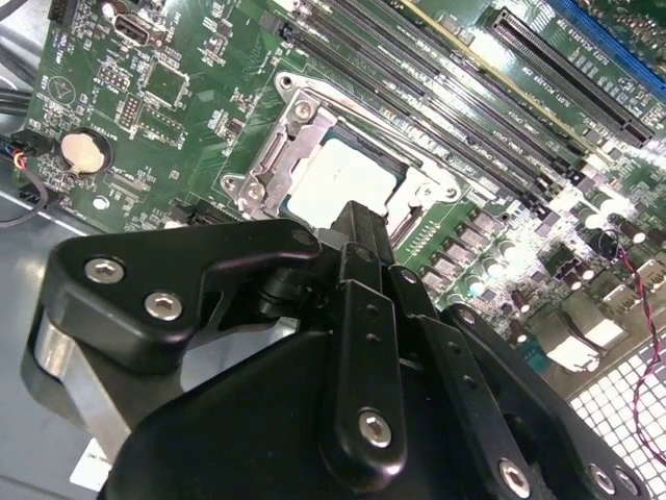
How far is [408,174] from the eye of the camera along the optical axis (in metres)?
0.196

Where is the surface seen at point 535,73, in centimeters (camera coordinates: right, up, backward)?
(8.9, 7.6, -17.9)

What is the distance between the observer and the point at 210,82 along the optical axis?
0.608 feet

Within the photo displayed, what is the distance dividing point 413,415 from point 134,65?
18.6 centimetres

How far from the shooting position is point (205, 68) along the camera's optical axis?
182mm

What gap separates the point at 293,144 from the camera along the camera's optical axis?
191 millimetres

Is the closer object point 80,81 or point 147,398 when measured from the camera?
point 147,398

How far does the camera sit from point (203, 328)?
0.091m

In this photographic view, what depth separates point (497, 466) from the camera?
66 millimetres

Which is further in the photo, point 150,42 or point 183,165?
point 183,165

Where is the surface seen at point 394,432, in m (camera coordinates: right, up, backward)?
(0.010, -0.029, -0.064)

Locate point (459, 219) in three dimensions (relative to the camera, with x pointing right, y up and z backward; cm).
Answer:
(6.7, 1.5, -21.5)

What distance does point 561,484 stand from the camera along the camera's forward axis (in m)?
0.080

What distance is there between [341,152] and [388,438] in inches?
5.79

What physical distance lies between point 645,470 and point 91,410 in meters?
0.224

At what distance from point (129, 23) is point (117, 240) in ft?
0.420

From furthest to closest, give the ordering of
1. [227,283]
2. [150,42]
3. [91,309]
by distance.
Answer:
[150,42] → [227,283] → [91,309]

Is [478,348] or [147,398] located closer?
[147,398]

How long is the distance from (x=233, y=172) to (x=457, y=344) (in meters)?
0.148

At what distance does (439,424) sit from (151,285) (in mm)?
59

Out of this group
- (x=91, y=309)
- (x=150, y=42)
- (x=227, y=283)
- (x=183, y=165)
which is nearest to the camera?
(x=91, y=309)

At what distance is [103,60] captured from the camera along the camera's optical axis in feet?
0.597

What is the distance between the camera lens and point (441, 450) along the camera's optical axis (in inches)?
2.86
